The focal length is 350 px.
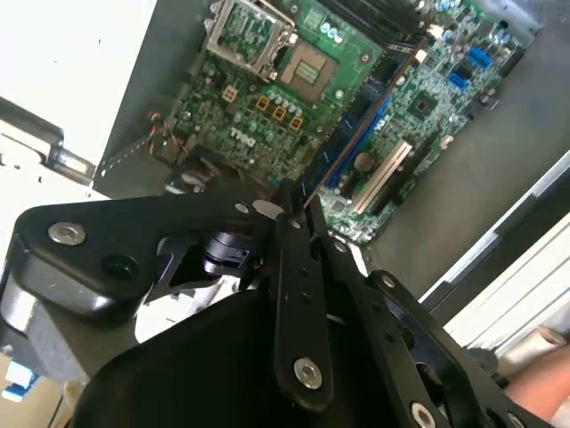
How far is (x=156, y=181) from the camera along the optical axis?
0.900ft

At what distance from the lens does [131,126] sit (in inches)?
9.47

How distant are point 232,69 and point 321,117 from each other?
3.74 inches

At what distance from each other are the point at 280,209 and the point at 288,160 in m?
0.233

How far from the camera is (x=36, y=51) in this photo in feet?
0.616

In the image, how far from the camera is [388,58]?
14.1 centimetres

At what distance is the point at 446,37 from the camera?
0.304 metres

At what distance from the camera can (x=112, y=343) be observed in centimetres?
6.6

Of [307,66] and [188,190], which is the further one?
[307,66]

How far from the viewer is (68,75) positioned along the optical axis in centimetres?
19.3

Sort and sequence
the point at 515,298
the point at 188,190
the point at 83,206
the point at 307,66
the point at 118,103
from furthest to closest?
the point at 515,298, the point at 307,66, the point at 188,190, the point at 118,103, the point at 83,206

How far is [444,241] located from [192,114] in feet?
0.854

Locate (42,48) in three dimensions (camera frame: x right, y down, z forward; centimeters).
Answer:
(-13.0, -8.8, 18.7)

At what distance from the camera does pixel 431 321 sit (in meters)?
0.104

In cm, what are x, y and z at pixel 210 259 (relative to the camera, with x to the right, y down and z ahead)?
(-2.3, 1.5, 11.2)

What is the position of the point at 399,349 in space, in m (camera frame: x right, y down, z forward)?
(0.026, 0.030, 0.078)

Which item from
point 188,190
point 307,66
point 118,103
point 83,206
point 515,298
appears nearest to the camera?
point 83,206

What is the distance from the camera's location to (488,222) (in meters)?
0.265

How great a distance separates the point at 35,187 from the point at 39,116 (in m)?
0.042

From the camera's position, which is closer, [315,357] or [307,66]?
[315,357]

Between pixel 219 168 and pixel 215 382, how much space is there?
247 millimetres

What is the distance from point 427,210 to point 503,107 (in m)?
0.112

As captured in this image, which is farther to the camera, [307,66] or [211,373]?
[307,66]
